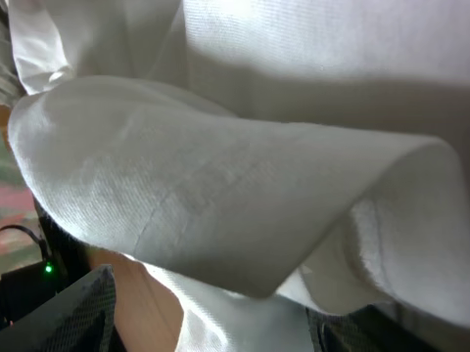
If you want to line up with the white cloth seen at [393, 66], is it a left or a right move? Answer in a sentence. From the hand's current position, the white cloth seen at [393, 66] is to the right.
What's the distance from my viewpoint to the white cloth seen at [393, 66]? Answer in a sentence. The white cloth seen at [393, 66] is at a depth of 0.067 m.
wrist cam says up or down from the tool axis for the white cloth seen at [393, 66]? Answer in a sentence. In the wrist camera frame, the gripper points at the white cloth seen at [393, 66] by going up.
